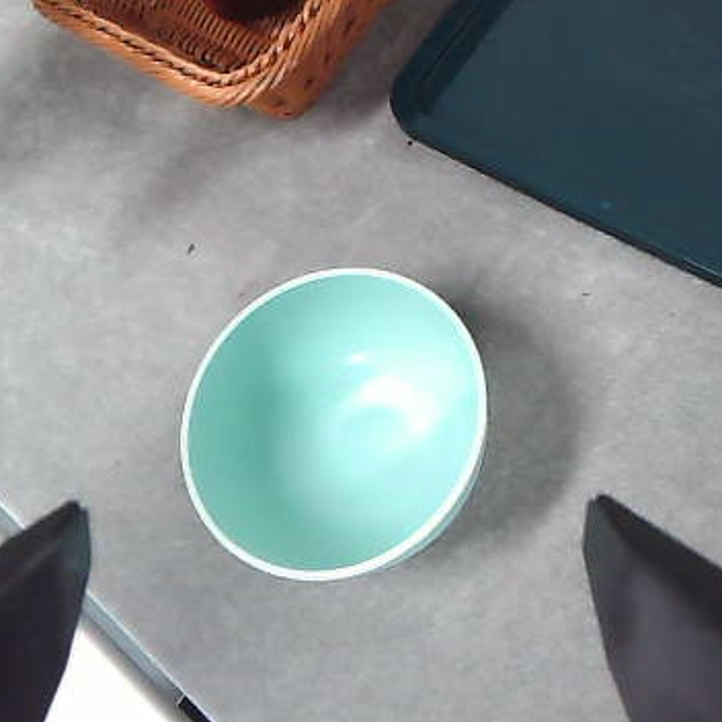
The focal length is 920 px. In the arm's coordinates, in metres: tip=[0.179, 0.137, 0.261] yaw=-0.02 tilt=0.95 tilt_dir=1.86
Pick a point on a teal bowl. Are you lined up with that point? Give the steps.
Teal bowl: pixel (337, 419)
Where the gripper would land, going straight down: (599, 720)
Offset right in the image ≈ -0.091 m
Offset up in the image ≈ 0.116 m
Image right, in the arm's axes = (cos(yaw), sin(yaw)) = (cos(-0.02), sin(-0.02)) = (1.000, -0.020)
Image up, in the arm's axes = (-sin(yaw), cos(yaw)) = (0.020, 1.000)
Move = offset right × image right + offset up × image up = -0.091 × (1.000, -0.020) + 0.116 × (0.020, 1.000) = (-0.089, 0.118) m
Target = tip + move = (0.179, 0.137) + (-0.089, 0.118) = (0.090, 0.255) m
Length of the move = √((-0.089)² + 0.118²) = 0.148 m
Lined up (within 0.02 m)? 0.148 ≥ 0.02, so no
